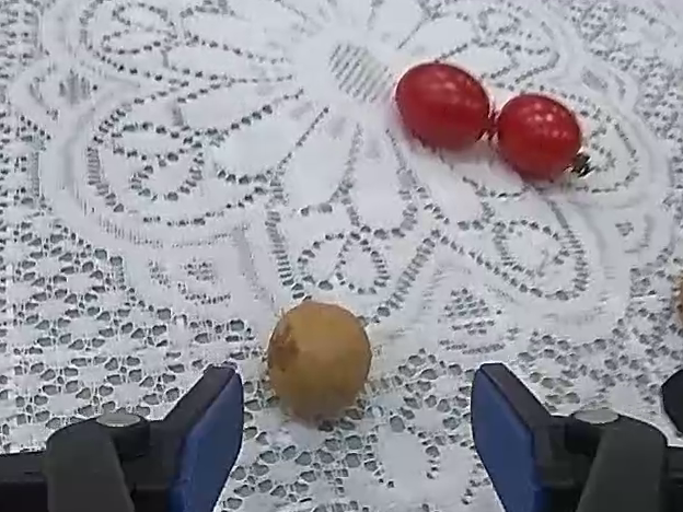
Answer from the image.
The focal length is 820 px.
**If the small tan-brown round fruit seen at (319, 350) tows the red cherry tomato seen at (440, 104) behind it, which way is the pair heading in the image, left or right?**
Left

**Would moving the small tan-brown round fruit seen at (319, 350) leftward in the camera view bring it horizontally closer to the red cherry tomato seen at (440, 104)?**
No

